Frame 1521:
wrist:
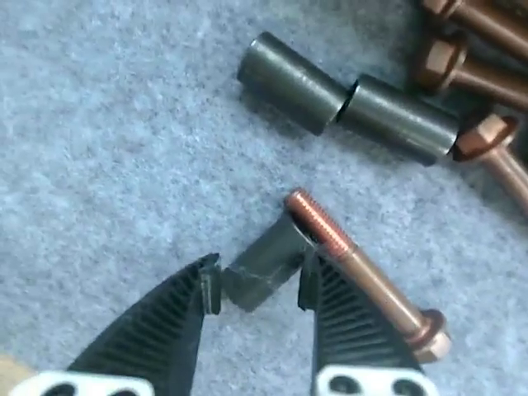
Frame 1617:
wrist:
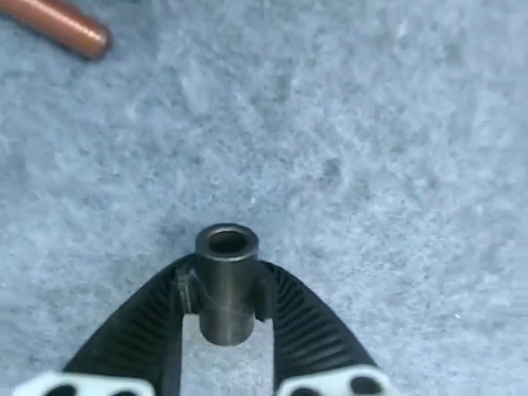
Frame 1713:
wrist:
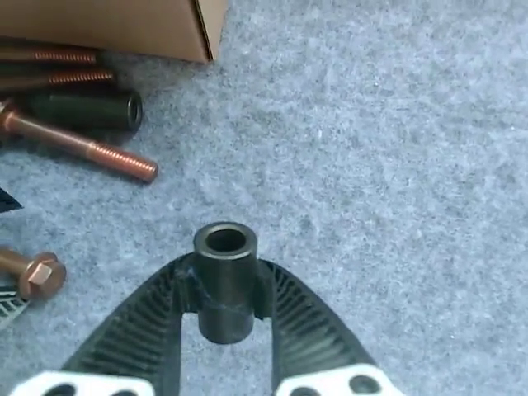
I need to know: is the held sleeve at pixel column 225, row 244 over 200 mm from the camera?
nope
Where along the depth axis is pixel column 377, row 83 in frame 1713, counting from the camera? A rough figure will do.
173 mm
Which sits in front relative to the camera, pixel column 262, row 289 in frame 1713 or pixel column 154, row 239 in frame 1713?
pixel column 262, row 289 in frame 1713
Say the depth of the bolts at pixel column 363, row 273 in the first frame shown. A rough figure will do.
133 mm
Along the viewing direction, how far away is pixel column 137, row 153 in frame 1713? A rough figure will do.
174 mm
